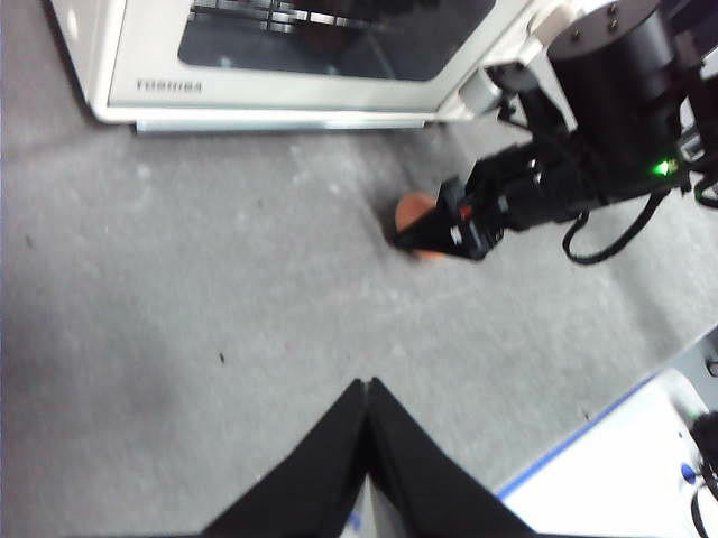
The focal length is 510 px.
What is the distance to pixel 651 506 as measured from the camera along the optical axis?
0.437 metres

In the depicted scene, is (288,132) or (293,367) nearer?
(293,367)

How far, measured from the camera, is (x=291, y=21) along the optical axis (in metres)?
0.313

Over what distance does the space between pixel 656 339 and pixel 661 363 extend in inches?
1.22

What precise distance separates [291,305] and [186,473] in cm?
12.4

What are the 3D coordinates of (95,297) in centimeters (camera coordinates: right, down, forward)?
(-15.3, 1.6, 29.0)

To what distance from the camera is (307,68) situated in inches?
14.14

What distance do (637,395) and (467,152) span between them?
0.982 ft

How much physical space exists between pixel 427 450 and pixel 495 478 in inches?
12.68

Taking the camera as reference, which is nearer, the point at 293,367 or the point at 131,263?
the point at 131,263

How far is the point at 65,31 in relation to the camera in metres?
0.313

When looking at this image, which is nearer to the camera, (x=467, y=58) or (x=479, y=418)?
(x=479, y=418)

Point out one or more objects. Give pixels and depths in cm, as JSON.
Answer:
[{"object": "egg", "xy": [412, 206], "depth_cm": 43.5}, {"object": "oven", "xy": [282, 101], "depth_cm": 37.9}]

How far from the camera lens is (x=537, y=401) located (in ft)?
1.407

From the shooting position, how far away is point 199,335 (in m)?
0.310

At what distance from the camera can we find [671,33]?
0.280 meters

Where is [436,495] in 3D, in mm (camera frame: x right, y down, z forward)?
(10, 32, 71)

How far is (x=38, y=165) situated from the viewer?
1.011 ft
